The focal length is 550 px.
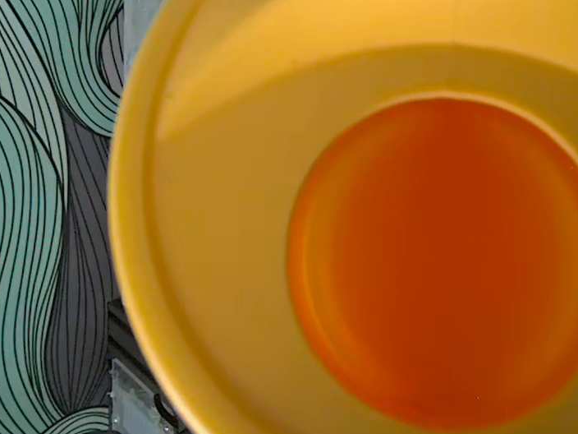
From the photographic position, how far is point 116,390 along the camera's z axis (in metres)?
0.822

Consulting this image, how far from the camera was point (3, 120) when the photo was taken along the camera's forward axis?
0.695 meters

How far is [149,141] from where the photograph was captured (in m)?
0.073

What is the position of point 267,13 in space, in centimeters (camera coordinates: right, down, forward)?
(-0.2, -2.4, 7.0)

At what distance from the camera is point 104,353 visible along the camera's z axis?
32.92 inches

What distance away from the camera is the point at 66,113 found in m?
0.725

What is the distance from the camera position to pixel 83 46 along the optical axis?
714 millimetres

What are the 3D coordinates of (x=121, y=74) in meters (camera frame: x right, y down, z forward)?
(-0.203, -0.174, 0.740)

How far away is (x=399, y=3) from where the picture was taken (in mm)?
65

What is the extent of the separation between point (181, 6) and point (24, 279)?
0.738m

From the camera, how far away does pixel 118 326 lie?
808mm

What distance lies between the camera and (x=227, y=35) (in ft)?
0.234

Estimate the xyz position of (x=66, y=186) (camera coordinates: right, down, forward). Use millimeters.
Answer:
(-258, -43, 747)
